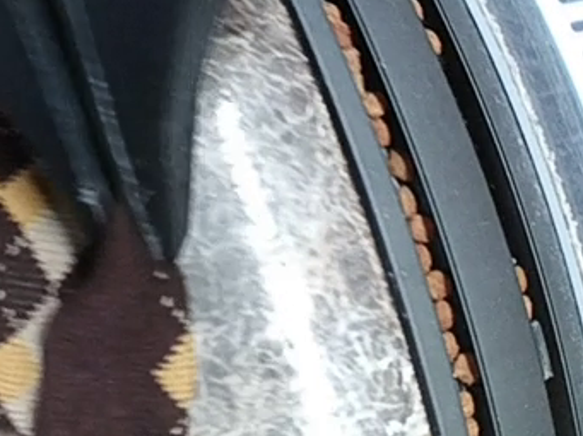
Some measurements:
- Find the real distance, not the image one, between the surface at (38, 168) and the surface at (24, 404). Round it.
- 5 centimeters.
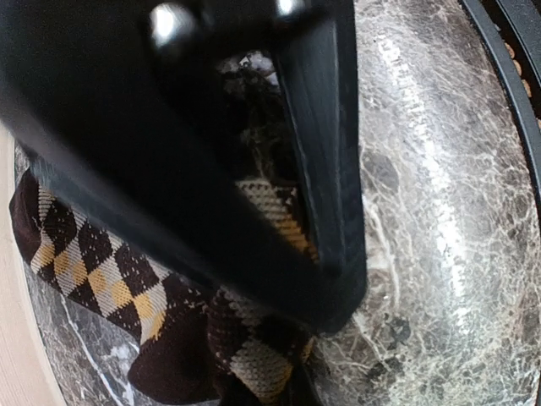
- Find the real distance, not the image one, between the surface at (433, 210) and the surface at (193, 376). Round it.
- 10 centimeters.
